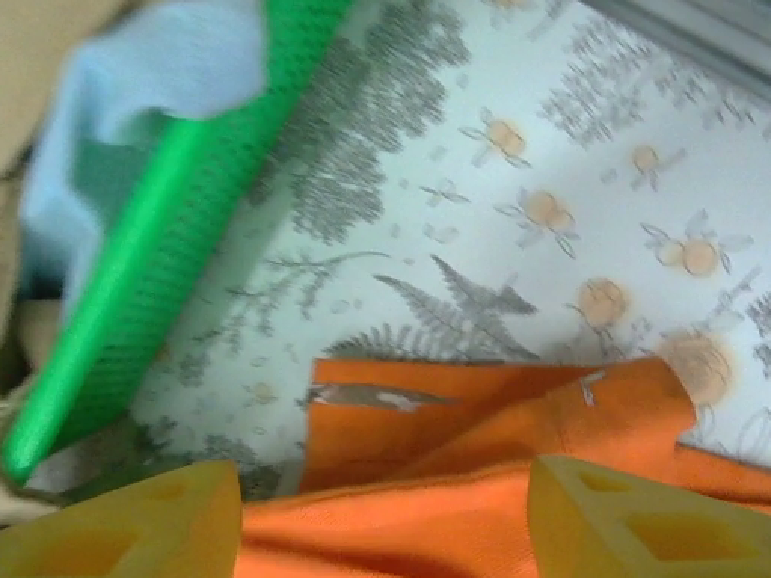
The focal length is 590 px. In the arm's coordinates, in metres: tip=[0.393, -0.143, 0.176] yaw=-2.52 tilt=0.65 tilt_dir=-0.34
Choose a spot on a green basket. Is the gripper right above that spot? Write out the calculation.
Green basket: pixel (178, 251)
Going straight down, the gripper lands at: (536, 382)
Offset right in the picture ≈ -0.138 m
Offset up in the picture ≈ 0.057 m
Picture right, in the arm's axes = (cos(yaw), sin(yaw)) = (cos(-2.52), sin(-2.52)) = (-0.813, -0.582)
Picture up, in the arm's axes = (-sin(yaw), cos(yaw)) = (0.582, -0.813)
Move = offset right × picture right + offset up × picture up = -0.138 × (-0.813, -0.582) + 0.057 × (0.582, -0.813) = (0.145, 0.034) m
Goal = tip + move = (0.393, -0.143) + (0.145, 0.034) = (0.538, -0.109) m
Distance to move = √(0.145² + 0.034²) = 0.149 m
Lined up (within 0.02 m)? 0.149 ≥ 0.02, so no
